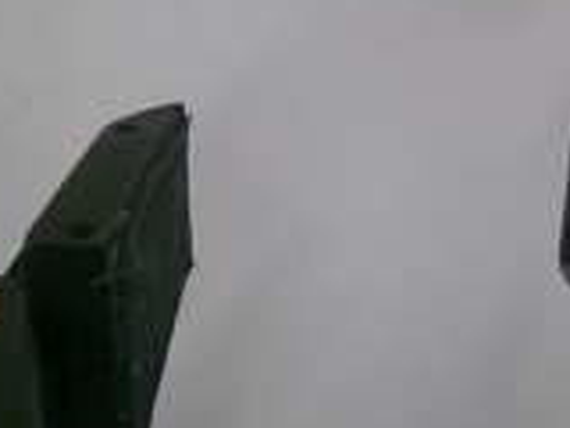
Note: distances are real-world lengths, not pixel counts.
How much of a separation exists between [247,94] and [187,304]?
0.054 m

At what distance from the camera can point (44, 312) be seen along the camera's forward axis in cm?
7.4

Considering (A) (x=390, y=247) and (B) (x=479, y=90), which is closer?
(A) (x=390, y=247)

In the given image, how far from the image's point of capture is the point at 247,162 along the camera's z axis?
0.179 meters

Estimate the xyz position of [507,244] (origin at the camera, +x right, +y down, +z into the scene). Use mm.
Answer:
(54, 7, 187)

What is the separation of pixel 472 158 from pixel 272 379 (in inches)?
3.00

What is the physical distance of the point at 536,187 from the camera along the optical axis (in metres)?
0.195

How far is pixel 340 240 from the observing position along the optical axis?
6.96 inches

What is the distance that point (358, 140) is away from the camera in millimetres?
188

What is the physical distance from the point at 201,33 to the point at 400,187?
0.203ft

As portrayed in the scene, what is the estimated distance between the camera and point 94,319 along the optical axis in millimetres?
74

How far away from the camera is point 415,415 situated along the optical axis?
165 mm

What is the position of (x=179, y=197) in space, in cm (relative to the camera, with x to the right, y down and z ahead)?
(-1.4, -0.2, 10.4)

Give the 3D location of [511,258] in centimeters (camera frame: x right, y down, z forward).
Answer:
(5.4, 1.0, 18.5)

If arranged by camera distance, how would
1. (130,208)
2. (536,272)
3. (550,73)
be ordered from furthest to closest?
(550,73) > (536,272) > (130,208)

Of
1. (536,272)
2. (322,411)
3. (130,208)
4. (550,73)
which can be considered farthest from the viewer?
(550,73)

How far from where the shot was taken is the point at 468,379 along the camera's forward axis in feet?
0.562

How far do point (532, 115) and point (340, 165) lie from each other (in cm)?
5.8

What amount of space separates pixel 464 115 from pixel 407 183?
0.027m

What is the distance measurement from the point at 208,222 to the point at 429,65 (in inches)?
2.97

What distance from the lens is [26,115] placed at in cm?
17.1

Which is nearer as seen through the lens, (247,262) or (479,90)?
(247,262)
